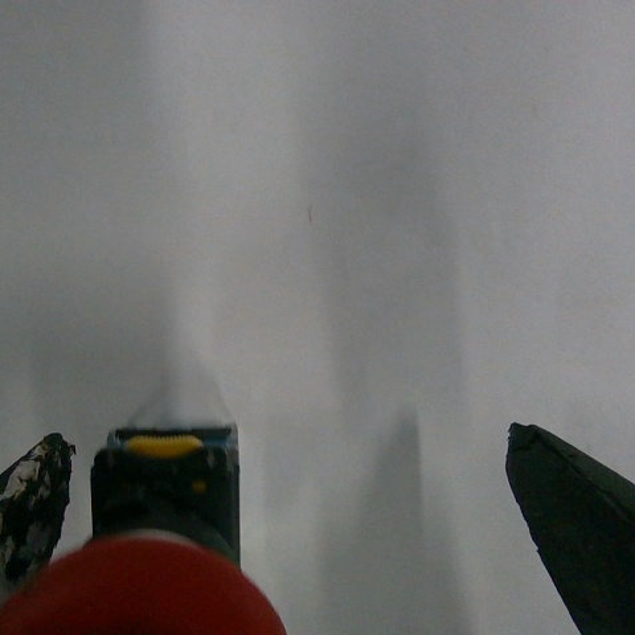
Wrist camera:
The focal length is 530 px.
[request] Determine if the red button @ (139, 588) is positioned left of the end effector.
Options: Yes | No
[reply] Yes
